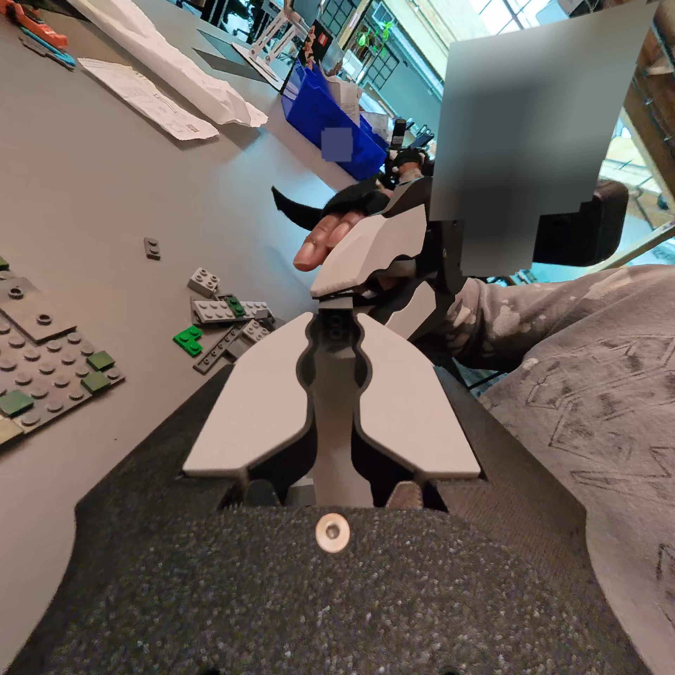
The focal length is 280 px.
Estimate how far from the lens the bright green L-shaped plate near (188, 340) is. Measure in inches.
The depth is 6.8 inches.
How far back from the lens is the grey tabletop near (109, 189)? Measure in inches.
The camera is 8.0 inches from the grey tabletop near (109, 189).
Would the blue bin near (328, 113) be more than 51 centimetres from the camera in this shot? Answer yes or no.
yes
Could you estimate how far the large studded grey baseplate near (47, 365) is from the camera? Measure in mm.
Estimated at 121 millimetres.
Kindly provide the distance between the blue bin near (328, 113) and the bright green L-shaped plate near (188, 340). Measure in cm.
Best guess: 75.7 centimetres.
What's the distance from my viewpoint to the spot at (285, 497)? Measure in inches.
Estimated at 5.7 inches.
